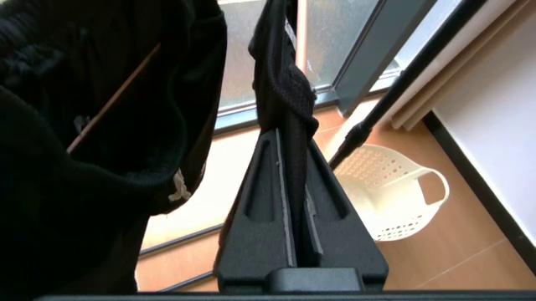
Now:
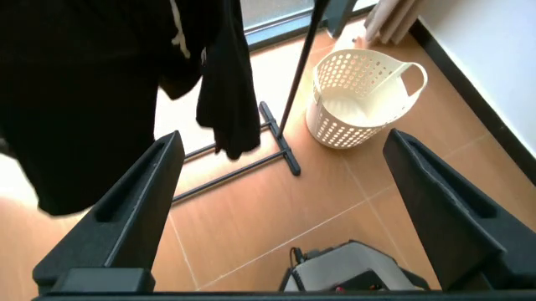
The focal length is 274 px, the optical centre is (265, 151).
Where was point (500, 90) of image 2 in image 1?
[517, 195]
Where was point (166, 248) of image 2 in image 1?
out of view
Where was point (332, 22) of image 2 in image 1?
[345, 102]
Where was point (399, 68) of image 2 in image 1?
[416, 171]
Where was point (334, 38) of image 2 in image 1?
[344, 118]
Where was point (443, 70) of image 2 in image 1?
[455, 162]
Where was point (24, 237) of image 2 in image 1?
out of view
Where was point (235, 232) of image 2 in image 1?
out of view
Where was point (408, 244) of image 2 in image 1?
out of view
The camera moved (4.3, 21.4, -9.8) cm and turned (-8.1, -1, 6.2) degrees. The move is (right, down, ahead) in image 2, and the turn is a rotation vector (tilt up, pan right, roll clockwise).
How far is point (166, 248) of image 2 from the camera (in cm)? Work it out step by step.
Match in image 1: out of view, so can't triangulate
Depth by eye ≈ 114.8 cm
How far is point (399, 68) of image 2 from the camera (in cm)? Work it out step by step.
Match in image 1: (416, 171)
Lens distortion: small
With the camera's turn undone = (416, 171) rotated by (8.1, 1, -6.2) degrees = (422, 115)
Shift in y = 115 - 68 = 47 px
Pixels from centre = 115 - 151 = -36 px
Depth = (focal length · move down - pixels from centre · move ahead) / shift = (274 · 21.4 - (-36) · (-9.8)) / 47 = (5863.6 - 352.8) / 47 = 5510.8 / 47 = 117.3 cm
